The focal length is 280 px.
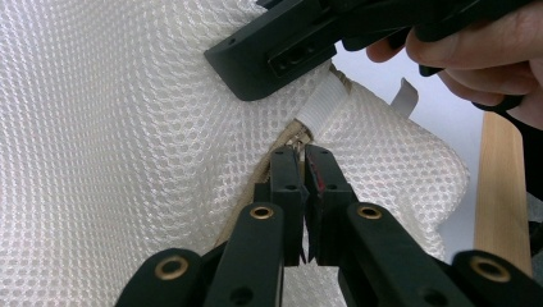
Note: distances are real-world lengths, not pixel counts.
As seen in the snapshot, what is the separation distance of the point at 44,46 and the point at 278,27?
0.139 m

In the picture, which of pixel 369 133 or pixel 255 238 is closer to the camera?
pixel 255 238

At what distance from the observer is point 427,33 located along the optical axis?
97 mm

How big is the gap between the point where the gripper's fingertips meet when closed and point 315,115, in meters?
0.035

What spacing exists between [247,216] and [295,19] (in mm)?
69

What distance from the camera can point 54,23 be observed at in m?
0.148

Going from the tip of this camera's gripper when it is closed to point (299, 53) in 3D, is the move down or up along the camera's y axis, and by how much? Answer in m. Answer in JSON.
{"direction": "up", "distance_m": 0.045}

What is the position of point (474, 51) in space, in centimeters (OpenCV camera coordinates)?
(7.4, -3.7, 10.0)

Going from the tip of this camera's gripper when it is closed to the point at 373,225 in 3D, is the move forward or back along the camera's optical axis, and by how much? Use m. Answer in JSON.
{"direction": "back", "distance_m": 0.050}

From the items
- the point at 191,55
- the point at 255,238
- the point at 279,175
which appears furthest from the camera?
the point at 191,55

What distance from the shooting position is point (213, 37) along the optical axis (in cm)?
11.7

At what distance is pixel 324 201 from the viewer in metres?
0.075

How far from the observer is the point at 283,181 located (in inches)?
3.30

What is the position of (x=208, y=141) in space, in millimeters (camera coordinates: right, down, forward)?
(-30, -6, 131)

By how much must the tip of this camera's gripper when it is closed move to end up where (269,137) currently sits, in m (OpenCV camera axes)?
(-0.011, -0.015, 0.019)

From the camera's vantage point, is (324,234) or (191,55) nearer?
(324,234)

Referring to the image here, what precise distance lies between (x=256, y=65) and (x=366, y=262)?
0.077 meters

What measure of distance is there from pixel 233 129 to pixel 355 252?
0.086m

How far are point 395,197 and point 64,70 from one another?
7.46 inches

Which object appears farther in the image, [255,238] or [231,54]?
[231,54]

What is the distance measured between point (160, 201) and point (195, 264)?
0.294ft

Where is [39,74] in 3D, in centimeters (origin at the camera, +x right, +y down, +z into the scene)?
(-12.9, -4.4, 15.3)

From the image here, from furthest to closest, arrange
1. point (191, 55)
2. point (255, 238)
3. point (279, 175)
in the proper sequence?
point (191, 55), point (279, 175), point (255, 238)

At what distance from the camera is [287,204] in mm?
78

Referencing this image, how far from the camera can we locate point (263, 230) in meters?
0.064

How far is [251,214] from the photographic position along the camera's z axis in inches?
2.75

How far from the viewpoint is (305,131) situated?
13.4 cm
